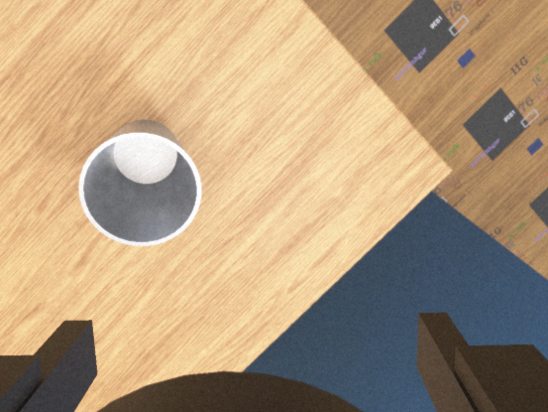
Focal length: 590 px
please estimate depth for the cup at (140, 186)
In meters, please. Roughly 0.558 meters from the viewpoint.
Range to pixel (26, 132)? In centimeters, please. Maybe 53.5 centimeters.
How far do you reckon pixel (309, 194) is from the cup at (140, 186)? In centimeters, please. About 16.7 centimeters apart.
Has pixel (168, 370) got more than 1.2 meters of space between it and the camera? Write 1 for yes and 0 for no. 0
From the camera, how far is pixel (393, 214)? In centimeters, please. Around 62.5 centimeters.
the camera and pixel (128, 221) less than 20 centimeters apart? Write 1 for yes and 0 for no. 0
